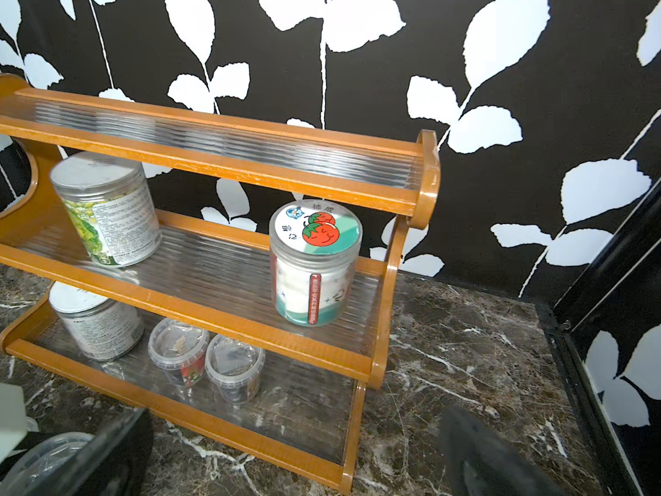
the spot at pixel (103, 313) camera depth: 33.0 centimetres
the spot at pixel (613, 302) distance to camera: 53.5 centimetres
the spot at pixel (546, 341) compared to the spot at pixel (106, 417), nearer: the spot at pixel (106, 417)
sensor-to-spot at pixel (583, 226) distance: 52.3 centimetres
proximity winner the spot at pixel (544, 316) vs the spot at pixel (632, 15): the spot at pixel (632, 15)
